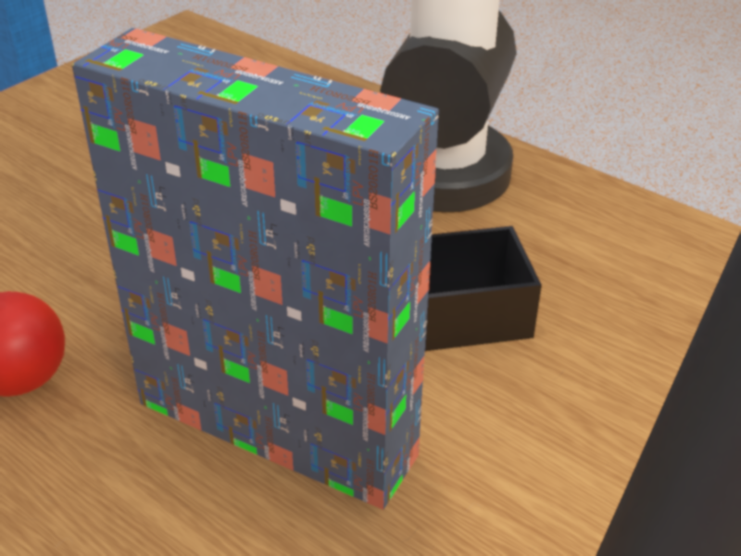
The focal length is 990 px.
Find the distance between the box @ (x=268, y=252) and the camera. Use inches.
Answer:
23.4
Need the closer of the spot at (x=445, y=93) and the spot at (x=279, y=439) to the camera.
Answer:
spot at (x=279, y=439)
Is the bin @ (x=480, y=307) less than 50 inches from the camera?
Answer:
yes
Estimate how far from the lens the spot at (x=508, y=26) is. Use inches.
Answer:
37.5
